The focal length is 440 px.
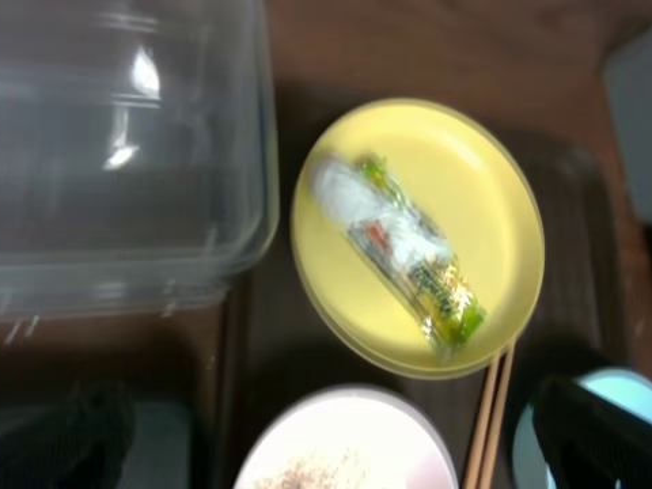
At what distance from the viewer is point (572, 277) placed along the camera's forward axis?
34.6 centimetres

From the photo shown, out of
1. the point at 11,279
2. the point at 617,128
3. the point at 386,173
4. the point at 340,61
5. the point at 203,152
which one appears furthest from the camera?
the point at 617,128

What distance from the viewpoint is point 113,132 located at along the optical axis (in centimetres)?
26.4

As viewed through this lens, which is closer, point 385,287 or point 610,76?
point 385,287

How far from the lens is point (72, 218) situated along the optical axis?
24.7 cm

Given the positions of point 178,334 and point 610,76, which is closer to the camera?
point 178,334

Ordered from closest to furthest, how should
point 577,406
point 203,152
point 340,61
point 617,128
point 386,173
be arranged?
point 577,406 → point 203,152 → point 386,173 → point 340,61 → point 617,128

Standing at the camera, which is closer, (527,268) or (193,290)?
(193,290)

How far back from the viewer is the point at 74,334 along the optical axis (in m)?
0.236

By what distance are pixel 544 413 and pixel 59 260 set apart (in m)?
0.243

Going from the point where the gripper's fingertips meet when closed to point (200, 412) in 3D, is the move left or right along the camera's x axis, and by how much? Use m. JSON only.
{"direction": "left", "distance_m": 0.070}

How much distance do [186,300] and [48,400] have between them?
3.29 inches

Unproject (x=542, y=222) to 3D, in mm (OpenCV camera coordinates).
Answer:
(173, -18, 350)

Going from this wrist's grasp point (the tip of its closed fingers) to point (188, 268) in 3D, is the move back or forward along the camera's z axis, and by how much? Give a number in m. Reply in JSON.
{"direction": "forward", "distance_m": 0.072}

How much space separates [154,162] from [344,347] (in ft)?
0.533

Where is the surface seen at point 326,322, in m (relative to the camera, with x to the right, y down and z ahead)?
(0.000, 0.045, 0.257)

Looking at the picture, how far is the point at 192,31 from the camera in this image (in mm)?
296

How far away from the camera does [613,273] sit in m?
0.359

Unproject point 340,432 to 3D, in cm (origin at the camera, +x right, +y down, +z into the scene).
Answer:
(0.8, 10.3, 24.1)

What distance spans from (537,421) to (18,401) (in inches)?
9.47

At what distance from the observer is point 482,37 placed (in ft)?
1.239

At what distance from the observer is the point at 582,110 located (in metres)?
0.395

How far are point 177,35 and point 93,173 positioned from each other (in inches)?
4.32

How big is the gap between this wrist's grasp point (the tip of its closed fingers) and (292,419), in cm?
13.3

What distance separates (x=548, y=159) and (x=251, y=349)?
285mm

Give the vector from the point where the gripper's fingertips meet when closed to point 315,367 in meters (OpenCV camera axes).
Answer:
(-0.006, 0.041, 0.174)

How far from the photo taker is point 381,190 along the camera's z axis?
27.3 cm
